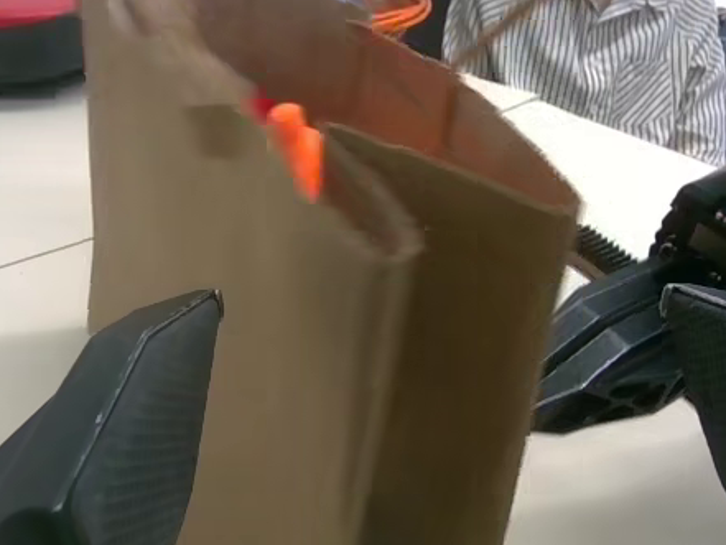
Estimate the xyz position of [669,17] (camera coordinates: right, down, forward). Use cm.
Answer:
(42.7, -35.6, 88.6)

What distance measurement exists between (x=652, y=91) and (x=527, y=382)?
92.6cm

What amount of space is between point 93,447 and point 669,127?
0.990m

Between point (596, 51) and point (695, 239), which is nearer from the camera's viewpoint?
point (695, 239)

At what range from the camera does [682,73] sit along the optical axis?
0.902 meters

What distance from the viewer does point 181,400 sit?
0.081 meters

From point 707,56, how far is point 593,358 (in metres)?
0.942

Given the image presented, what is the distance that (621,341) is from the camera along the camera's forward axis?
0.144 meters

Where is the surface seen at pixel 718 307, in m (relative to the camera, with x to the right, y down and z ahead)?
(0.048, 0.005, 0.087)

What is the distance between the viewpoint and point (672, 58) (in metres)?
0.895

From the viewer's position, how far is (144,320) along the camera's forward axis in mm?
80

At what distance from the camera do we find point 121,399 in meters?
0.066

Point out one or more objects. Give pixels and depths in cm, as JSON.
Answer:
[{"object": "striped shirt", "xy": [621, 17], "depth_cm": 87.7}]

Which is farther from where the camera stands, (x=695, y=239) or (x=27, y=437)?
(x=695, y=239)

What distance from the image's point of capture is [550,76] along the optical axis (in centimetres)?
88.9

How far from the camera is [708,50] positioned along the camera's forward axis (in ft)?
2.972

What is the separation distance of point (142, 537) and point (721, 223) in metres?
0.152

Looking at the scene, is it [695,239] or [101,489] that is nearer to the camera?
[101,489]
